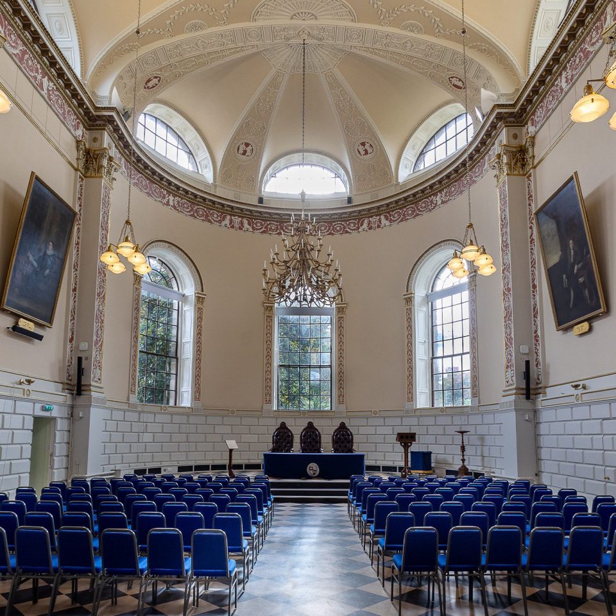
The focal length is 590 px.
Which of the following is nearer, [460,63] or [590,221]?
[590,221]

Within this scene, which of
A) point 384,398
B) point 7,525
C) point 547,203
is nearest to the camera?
point 7,525

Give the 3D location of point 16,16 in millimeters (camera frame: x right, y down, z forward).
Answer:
(-6134, -6134, 12398)

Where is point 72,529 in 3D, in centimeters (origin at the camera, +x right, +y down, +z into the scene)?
(-242, 227, 605)

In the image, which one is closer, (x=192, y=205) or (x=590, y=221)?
(x=590, y=221)

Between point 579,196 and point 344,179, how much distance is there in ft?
42.3

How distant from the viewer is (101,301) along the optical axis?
16156mm

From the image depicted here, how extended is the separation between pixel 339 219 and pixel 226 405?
822 cm

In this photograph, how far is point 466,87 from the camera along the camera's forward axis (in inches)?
735

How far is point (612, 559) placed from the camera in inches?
253

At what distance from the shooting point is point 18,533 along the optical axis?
6020 mm

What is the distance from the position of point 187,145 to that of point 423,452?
14.1m

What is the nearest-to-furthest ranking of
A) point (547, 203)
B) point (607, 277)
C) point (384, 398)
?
point (607, 277), point (547, 203), point (384, 398)

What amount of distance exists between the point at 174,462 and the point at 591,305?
1356 centimetres

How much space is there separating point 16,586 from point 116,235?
12.9m

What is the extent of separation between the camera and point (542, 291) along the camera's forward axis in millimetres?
14812

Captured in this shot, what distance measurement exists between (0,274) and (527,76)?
45.8 ft

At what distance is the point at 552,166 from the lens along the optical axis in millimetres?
14367

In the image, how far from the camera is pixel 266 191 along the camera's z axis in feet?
77.9

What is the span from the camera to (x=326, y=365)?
885 inches

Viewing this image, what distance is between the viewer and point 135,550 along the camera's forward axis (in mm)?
6020

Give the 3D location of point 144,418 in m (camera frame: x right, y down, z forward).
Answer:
(-5.11, 3.45, 18.38)

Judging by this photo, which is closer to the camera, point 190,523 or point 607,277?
point 190,523
